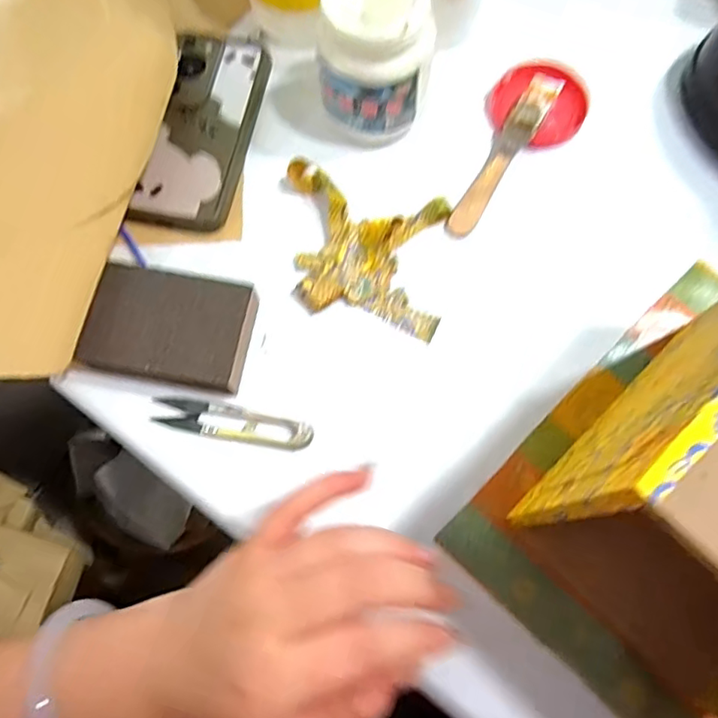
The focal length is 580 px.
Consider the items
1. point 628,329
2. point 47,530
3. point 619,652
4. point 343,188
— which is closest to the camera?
point 619,652

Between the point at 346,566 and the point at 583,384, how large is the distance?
208 mm

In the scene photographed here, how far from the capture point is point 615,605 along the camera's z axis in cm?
33.0

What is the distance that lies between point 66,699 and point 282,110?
393mm

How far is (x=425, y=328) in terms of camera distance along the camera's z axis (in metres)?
0.38

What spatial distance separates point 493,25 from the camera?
0.46m

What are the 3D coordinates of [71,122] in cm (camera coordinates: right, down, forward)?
(-20.5, -16.9, 42.2)

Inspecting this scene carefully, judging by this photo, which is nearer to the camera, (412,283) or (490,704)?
(490,704)

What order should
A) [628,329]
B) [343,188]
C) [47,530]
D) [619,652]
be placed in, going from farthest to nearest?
[47,530] > [343,188] > [628,329] > [619,652]

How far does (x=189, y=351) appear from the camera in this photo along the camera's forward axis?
359mm

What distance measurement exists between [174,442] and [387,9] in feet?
1.01

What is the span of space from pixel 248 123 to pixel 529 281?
9.35 inches

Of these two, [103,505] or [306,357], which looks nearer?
[306,357]

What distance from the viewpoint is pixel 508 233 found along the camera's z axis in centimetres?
41.4

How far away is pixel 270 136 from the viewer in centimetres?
43.4

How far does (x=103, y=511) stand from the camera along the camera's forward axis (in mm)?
811

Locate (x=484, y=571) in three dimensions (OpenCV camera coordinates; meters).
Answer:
(0.074, 0.125, 0.335)

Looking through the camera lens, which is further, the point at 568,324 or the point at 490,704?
the point at 568,324

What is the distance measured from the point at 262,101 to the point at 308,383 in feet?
0.73

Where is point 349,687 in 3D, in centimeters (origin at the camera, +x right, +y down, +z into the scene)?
(-0.4, 13.2, 22.9)

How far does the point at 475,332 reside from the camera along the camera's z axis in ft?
1.27

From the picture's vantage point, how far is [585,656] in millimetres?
316

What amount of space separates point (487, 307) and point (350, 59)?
0.593 ft
